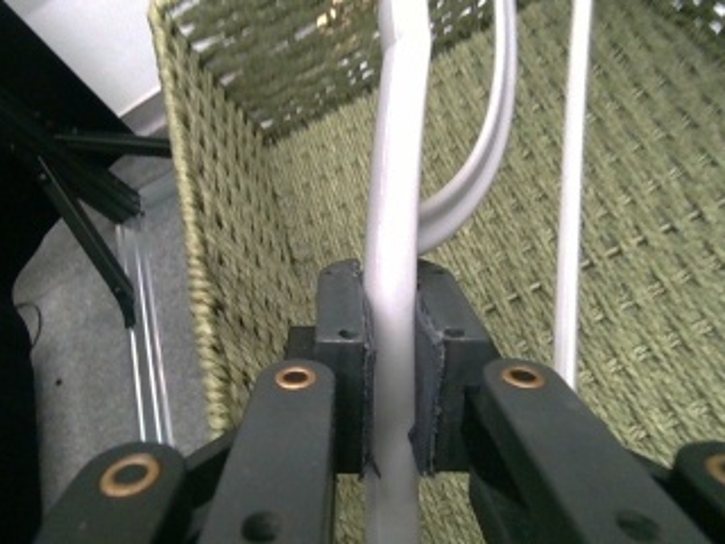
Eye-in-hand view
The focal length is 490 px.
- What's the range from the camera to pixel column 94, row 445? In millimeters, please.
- 968 mm
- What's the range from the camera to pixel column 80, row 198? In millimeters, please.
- 1121 mm
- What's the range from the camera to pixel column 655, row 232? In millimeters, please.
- 234 mm
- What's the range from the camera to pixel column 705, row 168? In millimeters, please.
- 239 mm
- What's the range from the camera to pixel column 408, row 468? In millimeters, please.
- 91 mm
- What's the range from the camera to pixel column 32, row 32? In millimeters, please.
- 935 mm
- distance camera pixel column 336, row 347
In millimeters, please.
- 79 mm
